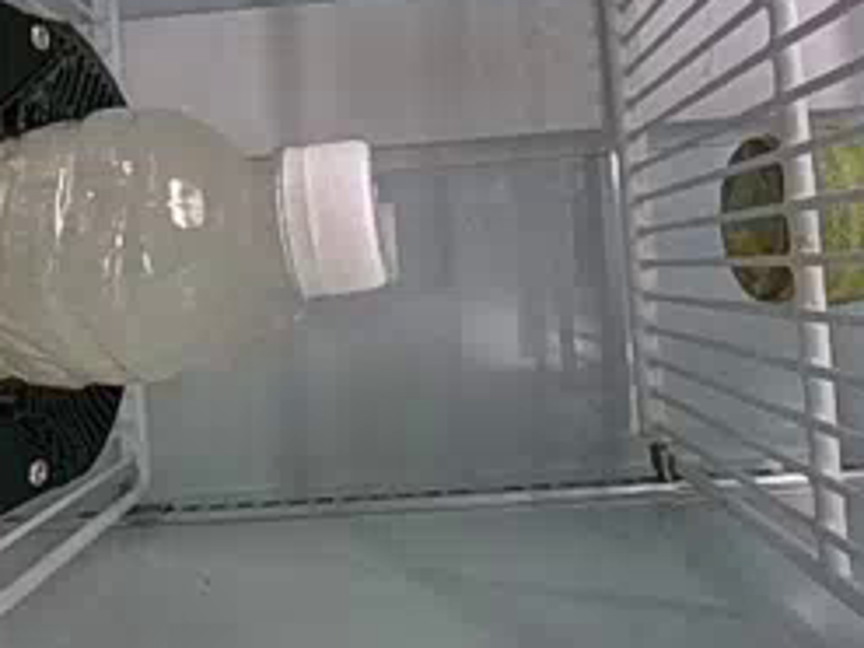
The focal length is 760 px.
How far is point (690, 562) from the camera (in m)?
0.295
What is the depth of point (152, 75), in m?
0.425
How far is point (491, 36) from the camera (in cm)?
41.8
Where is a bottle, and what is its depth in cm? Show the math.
Location: (71, 257)
Endpoints: (64, 124), (64, 383)
Size in the image = 383 - 124 = 259 px
Actual size ~ 4.9 cm
Distance from the camera = focal length * actual size / size in the image = 760 * 4.9 / 259 = 14.4 cm
